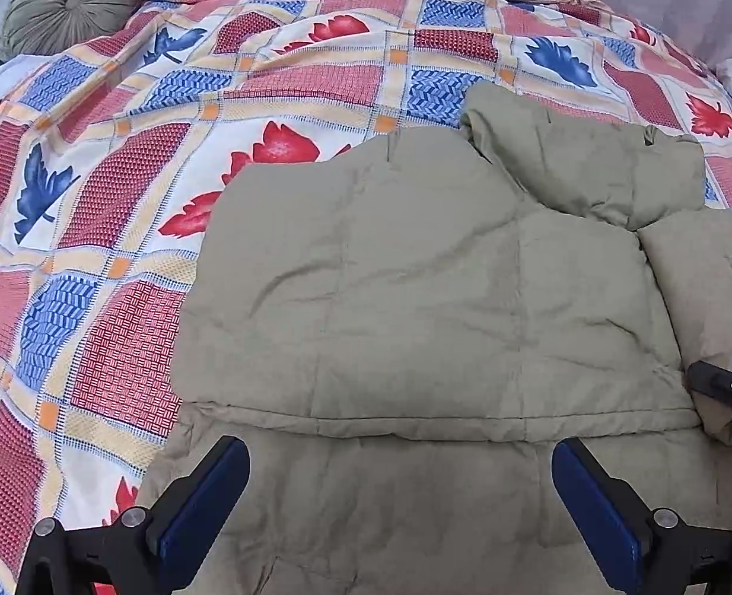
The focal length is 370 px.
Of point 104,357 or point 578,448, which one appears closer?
point 578,448

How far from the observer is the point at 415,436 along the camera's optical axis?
15.9cm

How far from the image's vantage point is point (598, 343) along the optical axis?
6.87 inches

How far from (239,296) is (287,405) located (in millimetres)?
68

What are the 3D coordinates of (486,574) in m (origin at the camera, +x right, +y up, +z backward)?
(0.051, -0.120, -0.119)

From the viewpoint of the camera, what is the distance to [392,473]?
0.151 meters

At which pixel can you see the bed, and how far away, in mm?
(118,225), 251 mm

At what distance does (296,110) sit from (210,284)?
0.636ft

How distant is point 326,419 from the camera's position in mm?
164

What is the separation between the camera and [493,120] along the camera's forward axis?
0.250 meters

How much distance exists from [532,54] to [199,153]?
0.395 metres

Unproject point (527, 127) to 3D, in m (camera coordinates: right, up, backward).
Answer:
(0.117, 0.132, -0.236)

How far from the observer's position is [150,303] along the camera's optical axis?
0.722 ft

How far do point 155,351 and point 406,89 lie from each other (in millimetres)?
318

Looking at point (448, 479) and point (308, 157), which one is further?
point (308, 157)

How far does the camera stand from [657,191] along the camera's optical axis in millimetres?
219

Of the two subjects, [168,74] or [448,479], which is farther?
[168,74]

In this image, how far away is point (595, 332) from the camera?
0.583ft
